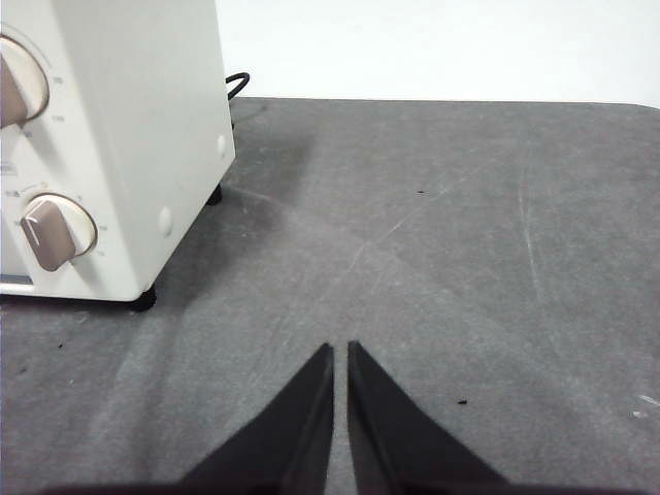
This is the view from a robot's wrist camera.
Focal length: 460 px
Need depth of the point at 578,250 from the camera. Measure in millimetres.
367 mm

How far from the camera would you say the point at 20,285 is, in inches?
10.8 in

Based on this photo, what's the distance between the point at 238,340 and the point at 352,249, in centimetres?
12.3 cm

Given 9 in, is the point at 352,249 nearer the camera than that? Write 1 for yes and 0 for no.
0

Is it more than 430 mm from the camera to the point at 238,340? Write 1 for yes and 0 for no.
0

